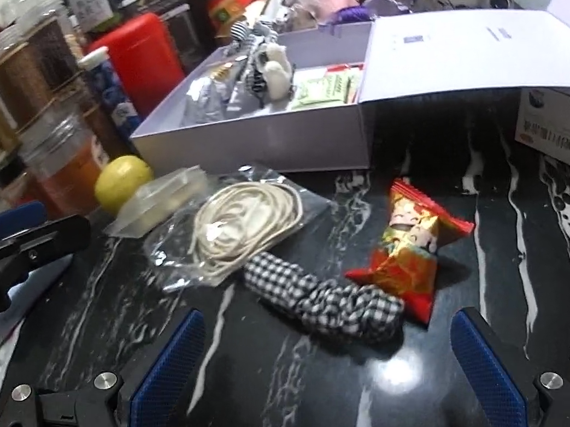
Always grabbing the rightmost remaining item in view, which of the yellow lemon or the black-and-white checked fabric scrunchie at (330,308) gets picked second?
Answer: the yellow lemon
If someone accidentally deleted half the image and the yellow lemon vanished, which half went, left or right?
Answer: left
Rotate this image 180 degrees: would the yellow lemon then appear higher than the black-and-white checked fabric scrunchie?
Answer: no
